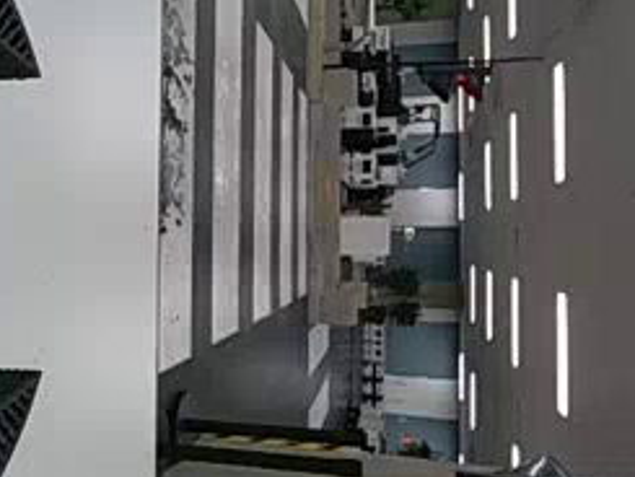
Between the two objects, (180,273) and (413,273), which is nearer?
(180,273)

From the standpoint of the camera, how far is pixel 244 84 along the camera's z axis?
12.451 feet

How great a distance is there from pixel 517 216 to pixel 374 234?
202.8cm

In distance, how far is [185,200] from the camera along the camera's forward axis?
2719mm

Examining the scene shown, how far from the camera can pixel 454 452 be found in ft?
42.523

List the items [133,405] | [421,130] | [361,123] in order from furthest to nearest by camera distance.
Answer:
[421,130], [361,123], [133,405]

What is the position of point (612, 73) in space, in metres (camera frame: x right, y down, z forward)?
(2.324, -1.320, 4.781)

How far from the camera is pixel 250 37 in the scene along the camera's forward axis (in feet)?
12.926

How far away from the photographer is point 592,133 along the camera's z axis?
529.5 centimetres

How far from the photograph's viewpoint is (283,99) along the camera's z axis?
515.9 centimetres

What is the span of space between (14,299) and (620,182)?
5.005 metres

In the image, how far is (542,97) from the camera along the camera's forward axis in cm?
695.6

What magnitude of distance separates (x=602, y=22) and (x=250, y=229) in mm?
3524

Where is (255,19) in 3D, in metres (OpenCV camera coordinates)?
(-0.461, -1.610, 4.052)

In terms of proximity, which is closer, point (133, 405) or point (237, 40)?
point (133, 405)

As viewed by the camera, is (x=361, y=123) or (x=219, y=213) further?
(x=361, y=123)

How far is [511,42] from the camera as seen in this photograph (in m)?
8.600

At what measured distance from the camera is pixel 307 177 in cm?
642.7

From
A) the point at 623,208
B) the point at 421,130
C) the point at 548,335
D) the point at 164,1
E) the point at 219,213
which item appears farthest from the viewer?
the point at 421,130

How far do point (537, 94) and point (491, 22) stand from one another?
11.810 feet

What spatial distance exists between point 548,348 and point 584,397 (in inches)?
48.60

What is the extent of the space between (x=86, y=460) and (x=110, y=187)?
0.839 ft

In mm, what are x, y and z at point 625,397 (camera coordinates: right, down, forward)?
(2284, 1192, 4601)
